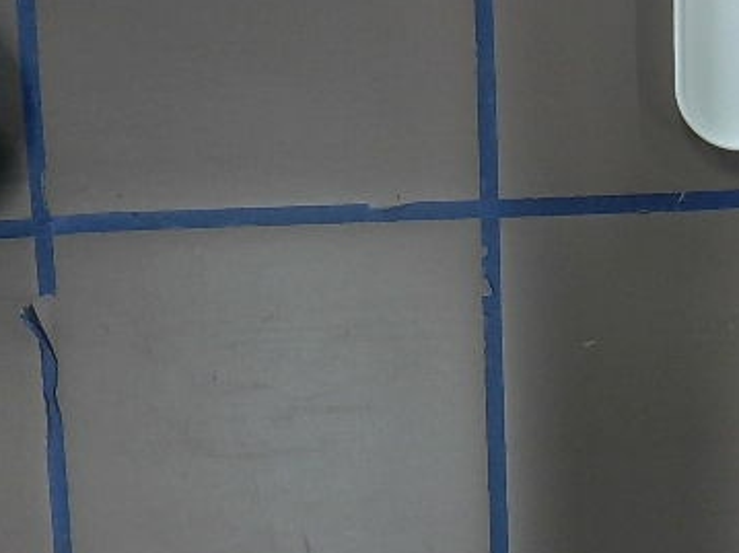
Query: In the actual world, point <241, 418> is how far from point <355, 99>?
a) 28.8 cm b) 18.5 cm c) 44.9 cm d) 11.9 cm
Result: b
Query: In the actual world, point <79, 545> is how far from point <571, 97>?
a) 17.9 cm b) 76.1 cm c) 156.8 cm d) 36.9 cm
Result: d
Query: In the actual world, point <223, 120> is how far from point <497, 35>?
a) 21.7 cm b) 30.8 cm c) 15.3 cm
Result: c
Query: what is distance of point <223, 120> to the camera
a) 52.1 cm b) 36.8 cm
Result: a
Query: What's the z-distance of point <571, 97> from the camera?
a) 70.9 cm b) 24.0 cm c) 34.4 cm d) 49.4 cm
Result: d
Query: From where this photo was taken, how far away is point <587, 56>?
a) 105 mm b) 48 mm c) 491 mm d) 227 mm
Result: c
